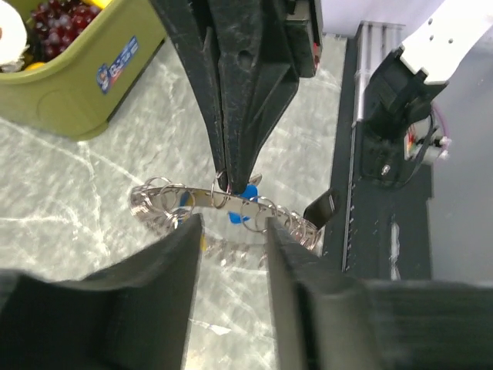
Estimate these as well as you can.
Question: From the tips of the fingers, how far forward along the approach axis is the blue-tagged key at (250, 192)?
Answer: approx. 36 mm

